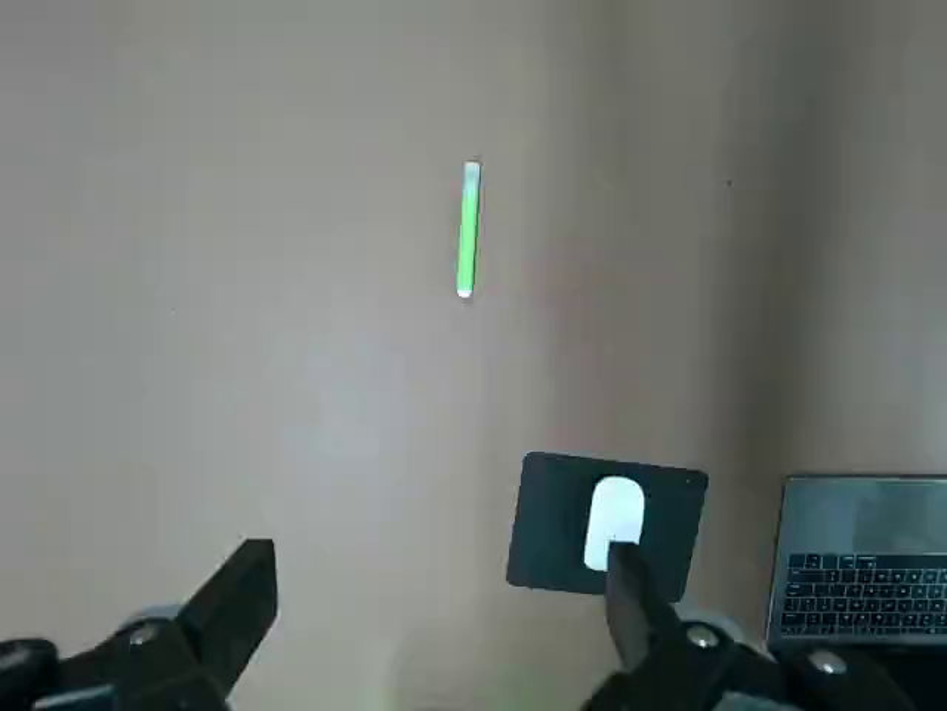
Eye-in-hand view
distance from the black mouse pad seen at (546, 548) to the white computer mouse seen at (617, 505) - 9.4 cm.
